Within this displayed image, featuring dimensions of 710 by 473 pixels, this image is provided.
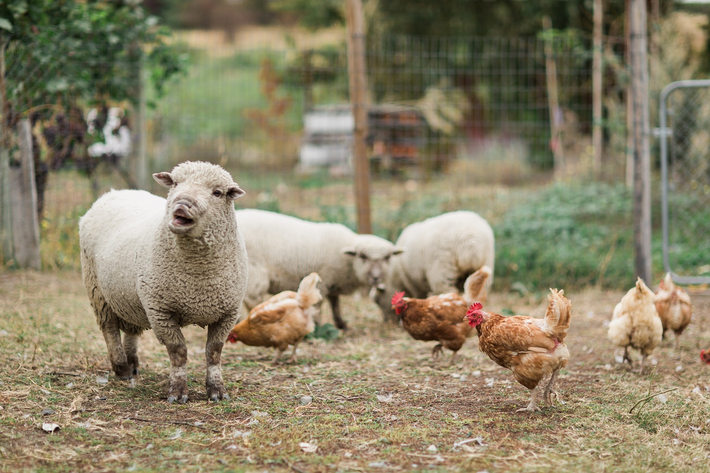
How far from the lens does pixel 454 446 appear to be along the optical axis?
358 centimetres

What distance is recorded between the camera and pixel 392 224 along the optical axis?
9141mm

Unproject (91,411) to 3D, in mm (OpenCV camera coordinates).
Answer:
(-1641, 1086, 4055)

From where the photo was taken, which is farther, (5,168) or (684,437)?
(5,168)

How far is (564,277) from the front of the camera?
8.38 m

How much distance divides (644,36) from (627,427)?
5719 millimetres

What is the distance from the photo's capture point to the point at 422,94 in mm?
16953

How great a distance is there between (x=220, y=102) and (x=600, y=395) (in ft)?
20.9

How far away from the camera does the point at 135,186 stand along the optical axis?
9.30 m

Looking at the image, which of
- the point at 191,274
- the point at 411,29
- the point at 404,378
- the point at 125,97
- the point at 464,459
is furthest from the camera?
the point at 411,29

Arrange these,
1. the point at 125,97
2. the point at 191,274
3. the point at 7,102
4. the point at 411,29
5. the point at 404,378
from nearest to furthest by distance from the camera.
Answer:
the point at 191,274 → the point at 404,378 → the point at 7,102 → the point at 125,97 → the point at 411,29

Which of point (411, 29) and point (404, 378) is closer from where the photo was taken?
point (404, 378)

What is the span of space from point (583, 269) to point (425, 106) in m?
4.05

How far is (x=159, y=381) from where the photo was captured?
480 cm

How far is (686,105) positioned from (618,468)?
8.95 m

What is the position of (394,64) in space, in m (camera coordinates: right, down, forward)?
(0.93, -4.03, 15.28)

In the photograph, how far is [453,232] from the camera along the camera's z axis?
661 cm

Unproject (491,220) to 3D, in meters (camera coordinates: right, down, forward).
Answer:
(1.98, -0.24, 9.47)

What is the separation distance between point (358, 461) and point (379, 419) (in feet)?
2.28

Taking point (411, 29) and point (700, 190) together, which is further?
point (411, 29)

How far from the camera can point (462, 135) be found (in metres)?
17.1

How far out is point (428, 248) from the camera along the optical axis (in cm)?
679

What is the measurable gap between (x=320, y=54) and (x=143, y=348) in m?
6.73
